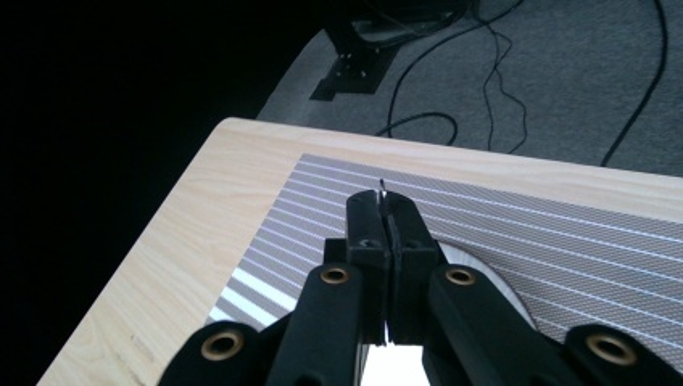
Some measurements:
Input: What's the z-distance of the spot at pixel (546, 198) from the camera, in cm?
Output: 26.1 cm
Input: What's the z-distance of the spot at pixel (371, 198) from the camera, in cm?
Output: 11.6 cm
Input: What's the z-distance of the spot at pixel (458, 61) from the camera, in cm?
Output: 132.5 cm
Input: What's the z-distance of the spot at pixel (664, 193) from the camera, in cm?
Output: 22.7 cm
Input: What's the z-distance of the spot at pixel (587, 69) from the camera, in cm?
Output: 106.3 cm
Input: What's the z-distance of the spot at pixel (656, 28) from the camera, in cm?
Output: 102.3 cm
